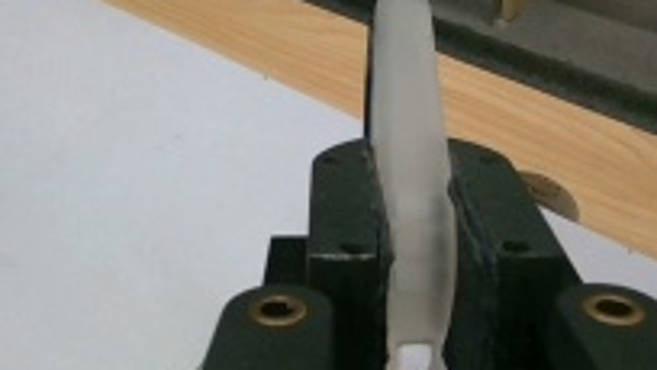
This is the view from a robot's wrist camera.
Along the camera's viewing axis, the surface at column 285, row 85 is 36.7 centimeters out.
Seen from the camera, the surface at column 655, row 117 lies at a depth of 127.9 centimeters.
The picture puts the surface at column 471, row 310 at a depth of 8.3 centimeters.
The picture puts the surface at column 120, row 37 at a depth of 41.2 centimeters.
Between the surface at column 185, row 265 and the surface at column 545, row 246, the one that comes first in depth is the surface at column 545, row 246.
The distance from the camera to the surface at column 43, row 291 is 28.1 centimeters.
